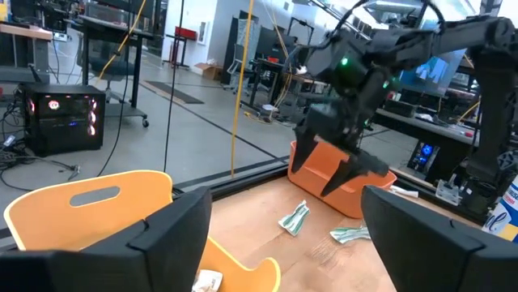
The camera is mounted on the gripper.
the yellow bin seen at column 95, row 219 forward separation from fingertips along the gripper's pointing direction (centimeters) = 12.8
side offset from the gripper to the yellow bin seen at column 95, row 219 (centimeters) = left 18.0
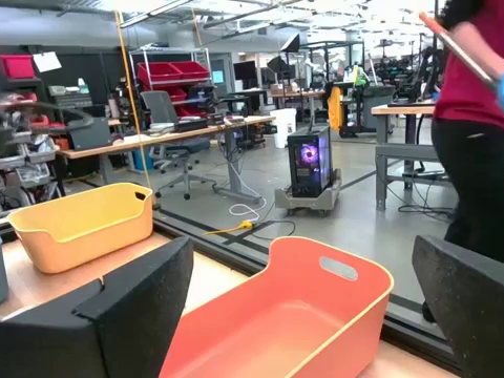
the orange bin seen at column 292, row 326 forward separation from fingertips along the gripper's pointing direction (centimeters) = 18.3
